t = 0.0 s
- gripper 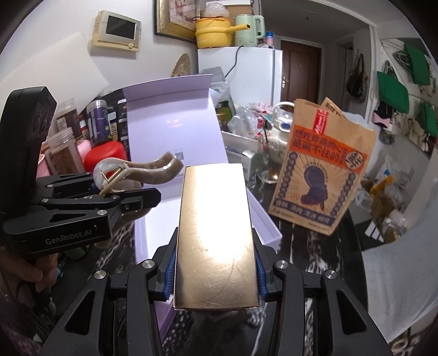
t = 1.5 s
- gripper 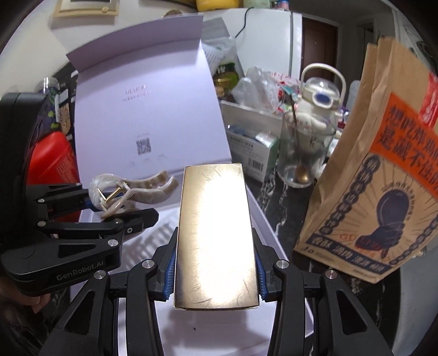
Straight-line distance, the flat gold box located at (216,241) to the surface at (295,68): 87.2 cm.
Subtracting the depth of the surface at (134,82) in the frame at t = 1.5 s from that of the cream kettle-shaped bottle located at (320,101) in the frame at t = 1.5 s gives 3.8 cm.
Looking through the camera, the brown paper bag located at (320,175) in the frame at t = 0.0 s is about 25.1 cm away.
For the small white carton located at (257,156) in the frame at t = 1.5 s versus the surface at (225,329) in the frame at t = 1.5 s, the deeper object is the small white carton located at (257,156) in the frame at t = 1.5 s.
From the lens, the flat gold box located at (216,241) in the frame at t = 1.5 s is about 9.1 cm away.
